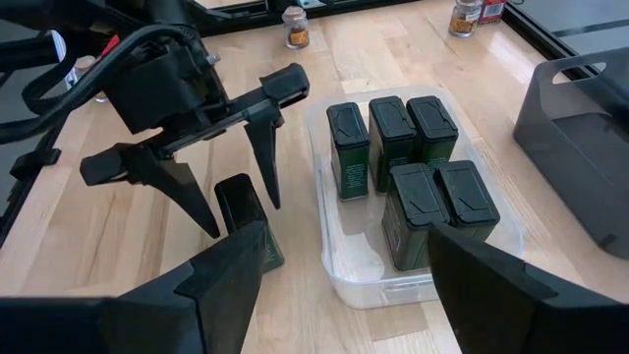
<question>right or left: the black boxy spice container @ (416, 207) position relative to gripper in the photo?</question>
<answer>Right.</answer>
<question>gripper left or right of the black boxy spice tin @ (437, 131)?</question>
<answer>Left.</answer>
<question>To get to the black boxy spice container @ (416, 207), what vertical direction in the photo does the black boxy spice tin @ (437, 131) need to move in?</question>
<answer>Down.</answer>
<question>Looking at this image, if the gripper moves 2 in forward, will the fingertips stop short of the black boxy spice container @ (416, 207)?</question>
<answer>Yes.</answer>
